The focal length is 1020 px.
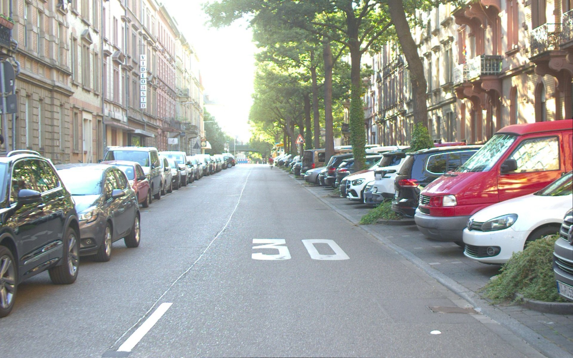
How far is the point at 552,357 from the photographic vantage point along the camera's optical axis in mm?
8098

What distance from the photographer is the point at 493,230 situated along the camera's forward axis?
12.7m

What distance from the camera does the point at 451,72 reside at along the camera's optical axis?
5849cm

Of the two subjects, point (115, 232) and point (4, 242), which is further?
point (115, 232)

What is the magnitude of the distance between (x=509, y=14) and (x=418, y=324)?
119 feet

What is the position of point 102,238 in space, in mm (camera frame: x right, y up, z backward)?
(-2670, -918, -14968)

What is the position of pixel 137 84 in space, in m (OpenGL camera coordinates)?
(-10.57, 6.45, -73.30)

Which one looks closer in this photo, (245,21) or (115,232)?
(115,232)

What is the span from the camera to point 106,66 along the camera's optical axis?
59024 millimetres

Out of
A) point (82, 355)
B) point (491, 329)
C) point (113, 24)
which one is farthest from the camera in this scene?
point (113, 24)

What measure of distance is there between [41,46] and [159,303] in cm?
3294

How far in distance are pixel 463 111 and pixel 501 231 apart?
43113 mm

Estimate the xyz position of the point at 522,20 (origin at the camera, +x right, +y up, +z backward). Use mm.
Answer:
(9797, 6348, -42162)

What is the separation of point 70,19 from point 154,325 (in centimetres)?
4007

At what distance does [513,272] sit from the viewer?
11.0 meters

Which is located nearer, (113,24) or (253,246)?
(253,246)

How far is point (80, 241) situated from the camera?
42.1 ft

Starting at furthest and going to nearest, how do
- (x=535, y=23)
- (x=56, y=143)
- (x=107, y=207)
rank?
1. (x=56, y=143)
2. (x=535, y=23)
3. (x=107, y=207)

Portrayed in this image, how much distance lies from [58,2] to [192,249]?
1205 inches

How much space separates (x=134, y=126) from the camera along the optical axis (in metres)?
66.8

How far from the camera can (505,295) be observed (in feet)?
35.2

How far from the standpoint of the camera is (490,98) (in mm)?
48242

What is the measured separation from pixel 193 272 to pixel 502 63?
32.8m
